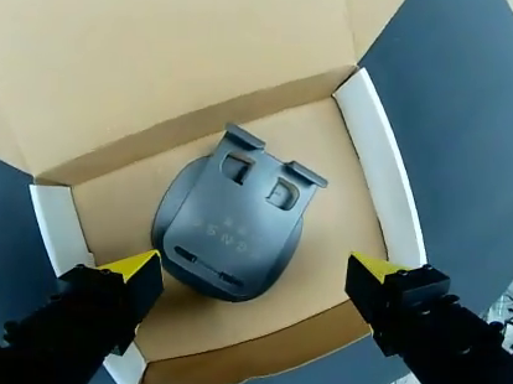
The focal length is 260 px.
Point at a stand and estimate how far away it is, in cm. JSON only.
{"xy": [227, 226], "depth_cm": 12.9}
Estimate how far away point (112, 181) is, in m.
0.144
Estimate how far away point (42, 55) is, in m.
0.078
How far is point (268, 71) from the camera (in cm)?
11.5
